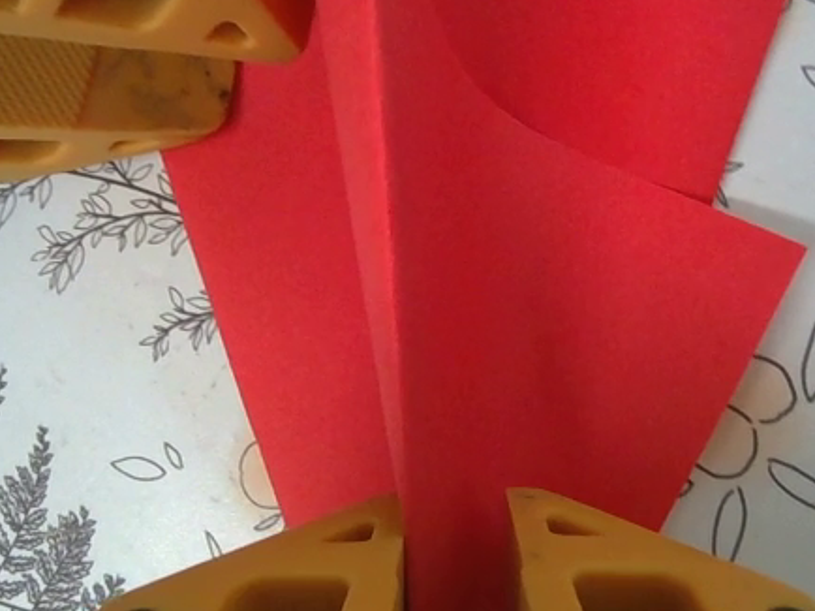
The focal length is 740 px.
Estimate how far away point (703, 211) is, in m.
0.10
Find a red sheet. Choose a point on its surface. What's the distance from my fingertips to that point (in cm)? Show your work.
Where the fingertips would meet: pixel (460, 530), depth ~ 9.4 cm
Red sheet: pixel (457, 294), depth ~ 9.9 cm
Ahead = object depth - fingertip depth = 9.9 - 9.4 = 0.5 cm
Right of the fingertips ~ 0.0 cm
Down from the fingertips ~ -3.0 cm
Straight-line distance = sqrt(ahead**2 + right**2 + down**2) = sqrt(0.5**2 + 0.0**2 + (-3.0)**2) = 3.0 cm
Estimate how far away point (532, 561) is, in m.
0.07
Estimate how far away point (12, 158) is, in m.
0.11
